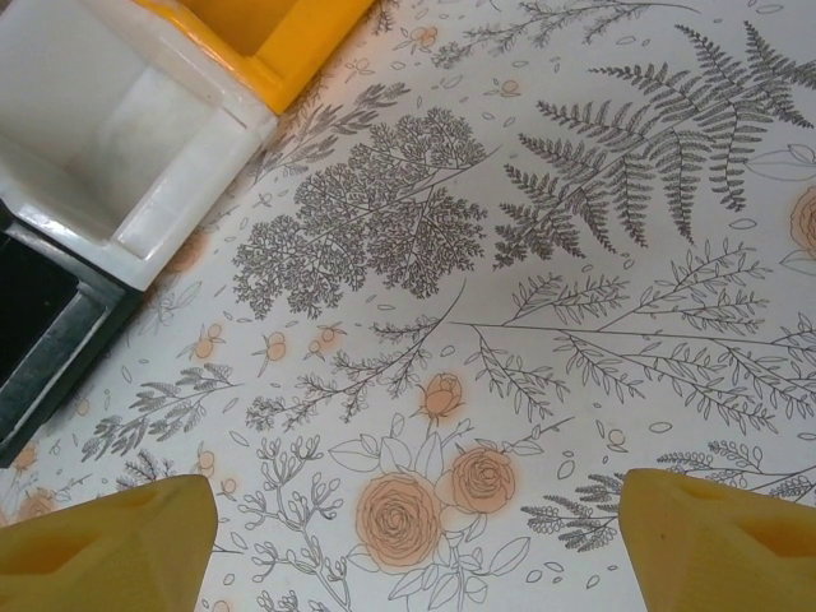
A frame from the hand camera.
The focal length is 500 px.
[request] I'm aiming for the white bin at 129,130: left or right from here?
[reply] left
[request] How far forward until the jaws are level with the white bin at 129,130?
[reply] roughly 0.301 meters
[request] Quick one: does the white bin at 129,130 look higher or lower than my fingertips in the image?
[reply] higher
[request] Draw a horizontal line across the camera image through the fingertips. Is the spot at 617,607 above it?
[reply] no
